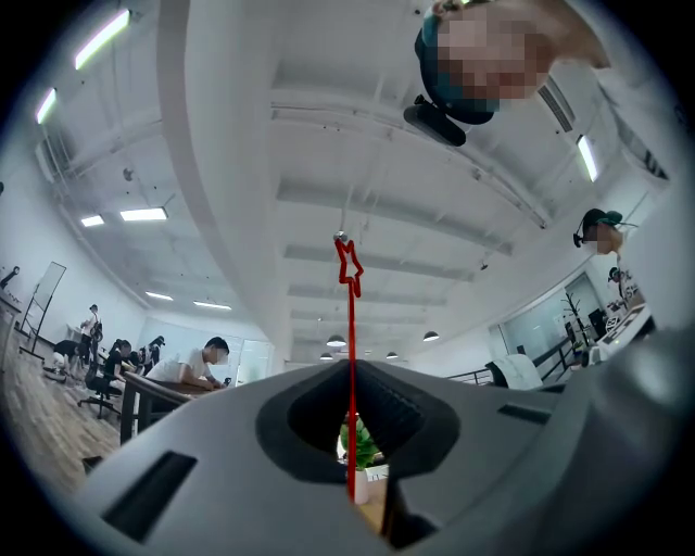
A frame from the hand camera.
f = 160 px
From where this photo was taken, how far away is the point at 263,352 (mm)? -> 4586 millimetres.
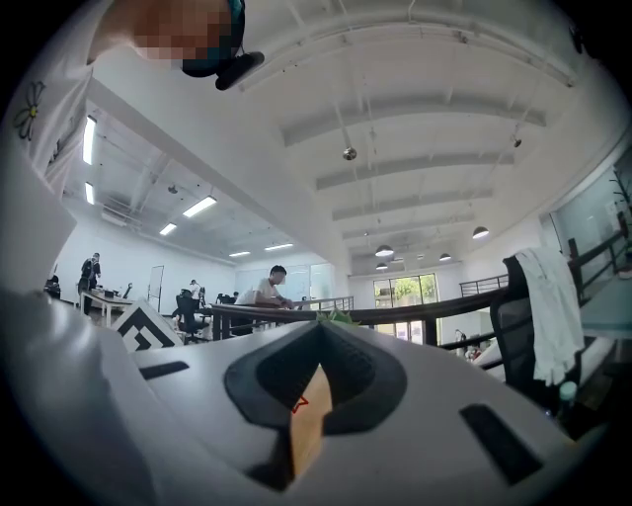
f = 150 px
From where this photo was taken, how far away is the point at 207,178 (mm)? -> 1167 millimetres.
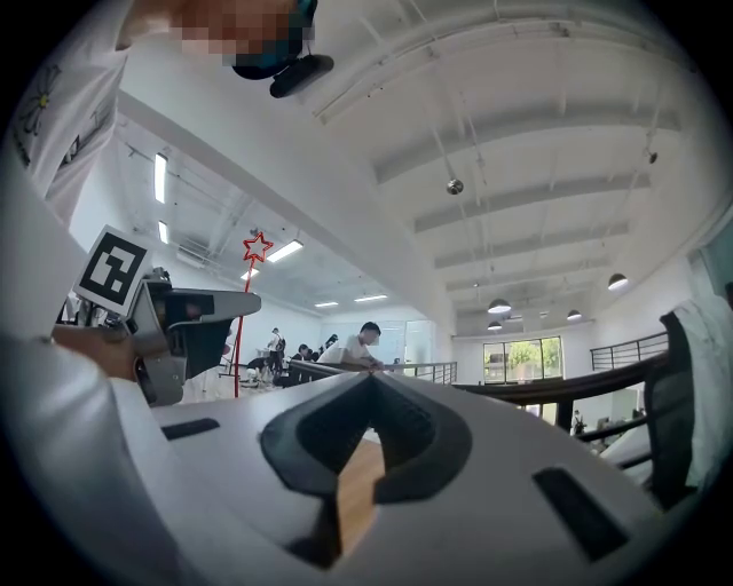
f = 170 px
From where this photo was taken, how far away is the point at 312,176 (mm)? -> 1412 millimetres.
